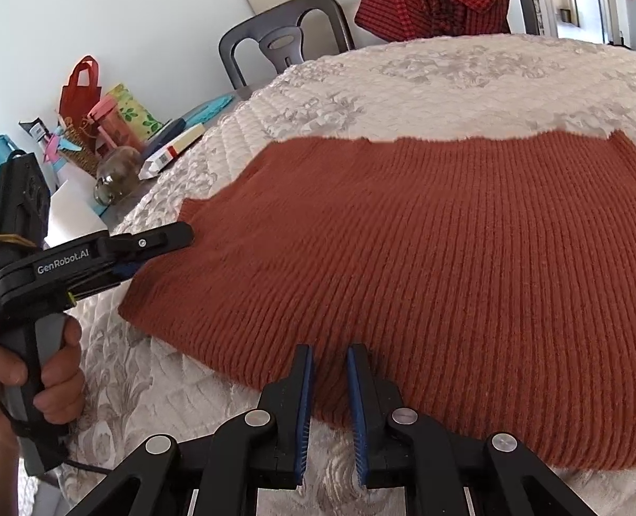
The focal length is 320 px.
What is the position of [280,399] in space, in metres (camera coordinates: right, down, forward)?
(-0.011, 0.040, 0.086)

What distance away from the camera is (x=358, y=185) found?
190mm

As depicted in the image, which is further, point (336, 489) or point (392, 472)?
point (336, 489)

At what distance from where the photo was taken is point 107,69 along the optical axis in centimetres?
63.4

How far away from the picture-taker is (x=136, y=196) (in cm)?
45.6

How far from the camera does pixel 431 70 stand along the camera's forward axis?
33.5 cm

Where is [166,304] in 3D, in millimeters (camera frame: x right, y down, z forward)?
(-93, 27, 181)

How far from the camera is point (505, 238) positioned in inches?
4.88

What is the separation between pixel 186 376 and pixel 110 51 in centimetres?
94.3

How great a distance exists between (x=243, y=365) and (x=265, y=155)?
191mm

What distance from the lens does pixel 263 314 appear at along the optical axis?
145 millimetres

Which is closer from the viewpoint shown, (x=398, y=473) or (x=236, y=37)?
(x=398, y=473)

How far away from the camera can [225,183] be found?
0.308m

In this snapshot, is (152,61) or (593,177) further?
(152,61)

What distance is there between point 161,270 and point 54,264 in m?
0.080

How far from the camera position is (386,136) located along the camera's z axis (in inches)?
9.96

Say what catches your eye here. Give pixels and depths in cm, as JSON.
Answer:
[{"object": "rust knit sweater", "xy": [461, 263], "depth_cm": 12.4}]

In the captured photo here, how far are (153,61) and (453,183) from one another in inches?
38.43
